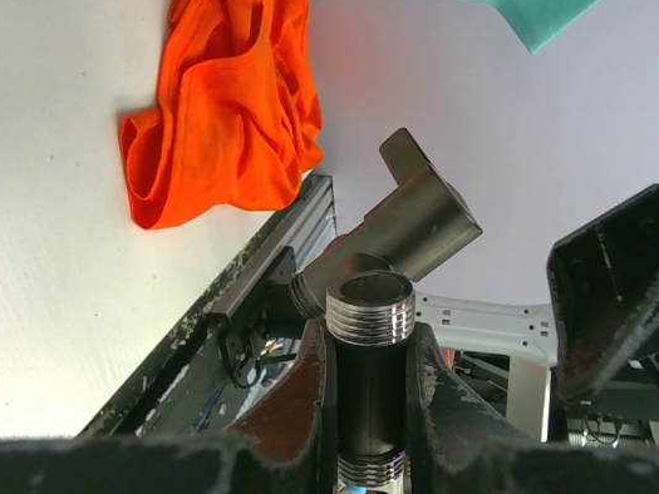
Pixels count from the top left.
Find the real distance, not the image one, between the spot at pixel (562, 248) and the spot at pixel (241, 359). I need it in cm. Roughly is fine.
Close to 42 centimetres.
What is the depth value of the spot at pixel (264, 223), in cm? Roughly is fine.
I'd say 64 centimetres.
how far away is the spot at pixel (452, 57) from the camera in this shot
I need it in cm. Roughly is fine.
73 centimetres.
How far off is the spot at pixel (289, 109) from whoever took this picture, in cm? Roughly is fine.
Depth: 58 centimetres.
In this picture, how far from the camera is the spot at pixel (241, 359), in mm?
Approximately 574 millimetres.
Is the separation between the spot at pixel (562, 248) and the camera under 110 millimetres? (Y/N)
N
